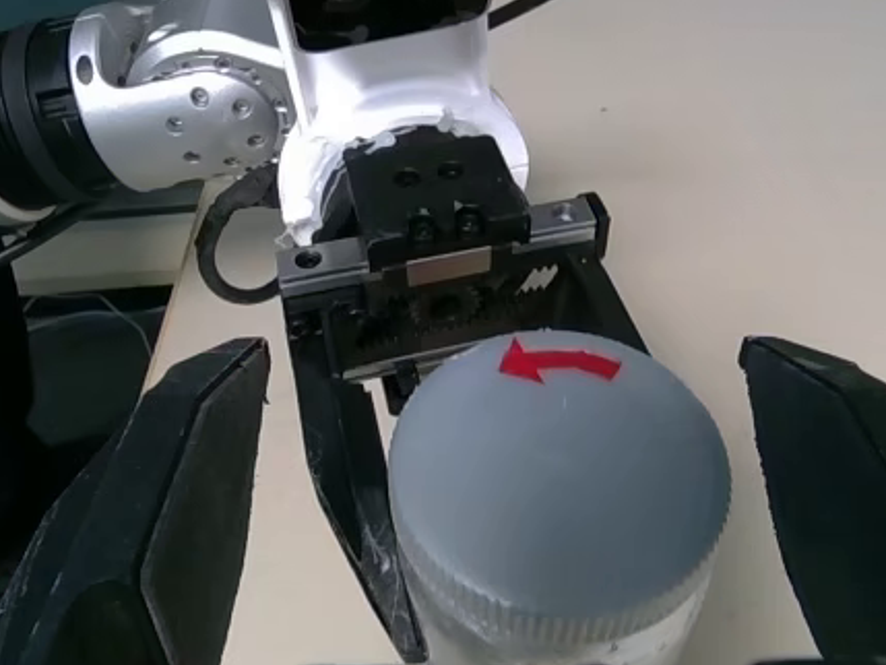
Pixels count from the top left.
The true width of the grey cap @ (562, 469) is 4.6 centimeters.
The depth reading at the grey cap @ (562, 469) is 11.1 centimeters.
